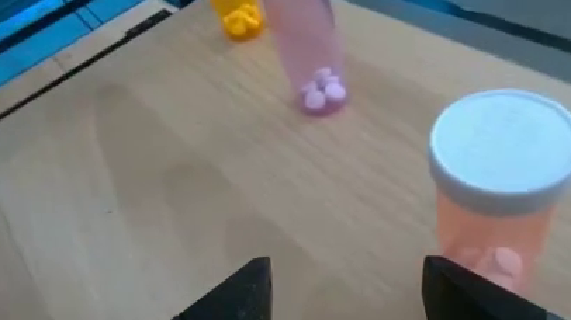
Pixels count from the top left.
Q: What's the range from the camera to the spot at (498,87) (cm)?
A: 16.9 cm.
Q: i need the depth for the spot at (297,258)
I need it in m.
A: 0.143 m.
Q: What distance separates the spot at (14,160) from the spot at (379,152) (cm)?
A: 17.6 cm.
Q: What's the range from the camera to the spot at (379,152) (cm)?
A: 16.3 cm.
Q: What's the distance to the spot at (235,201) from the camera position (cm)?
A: 16.7 cm.
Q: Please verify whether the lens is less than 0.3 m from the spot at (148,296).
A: Yes.
